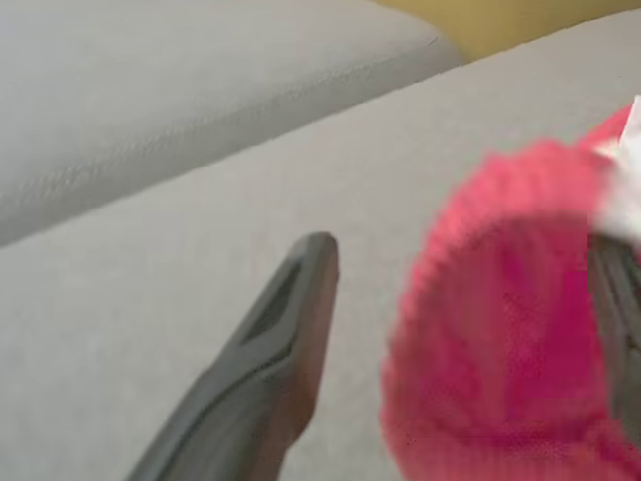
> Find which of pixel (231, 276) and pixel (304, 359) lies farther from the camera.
pixel (231, 276)
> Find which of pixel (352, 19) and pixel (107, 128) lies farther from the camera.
pixel (352, 19)
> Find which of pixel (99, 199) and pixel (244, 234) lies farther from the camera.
pixel (99, 199)
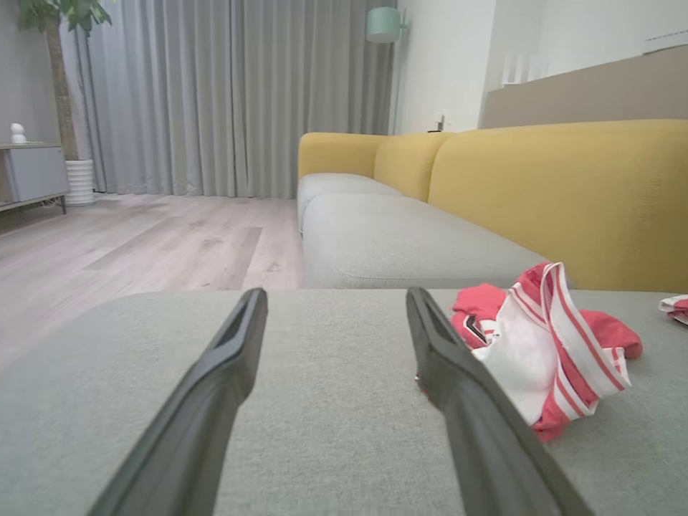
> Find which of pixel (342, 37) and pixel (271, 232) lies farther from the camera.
pixel (342, 37)
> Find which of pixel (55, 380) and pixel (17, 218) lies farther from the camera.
pixel (17, 218)
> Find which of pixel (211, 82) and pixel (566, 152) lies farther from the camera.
pixel (211, 82)
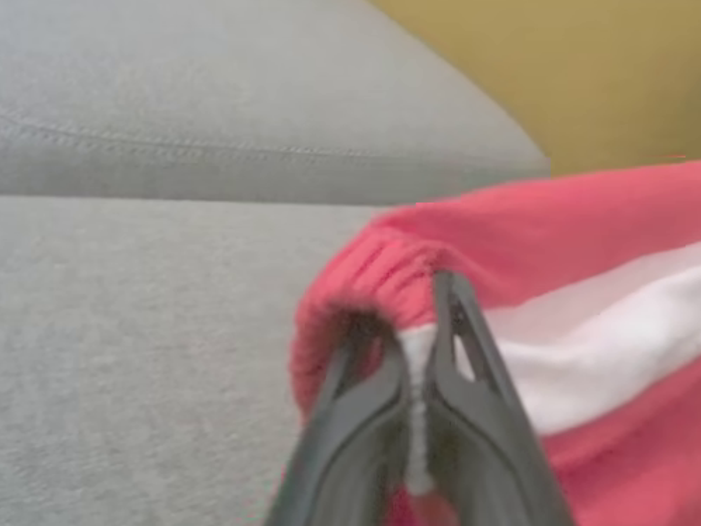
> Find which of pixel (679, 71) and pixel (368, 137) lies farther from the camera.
pixel (679, 71)
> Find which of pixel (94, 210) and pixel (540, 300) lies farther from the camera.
pixel (94, 210)
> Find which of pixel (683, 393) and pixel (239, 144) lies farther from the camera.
pixel (239, 144)
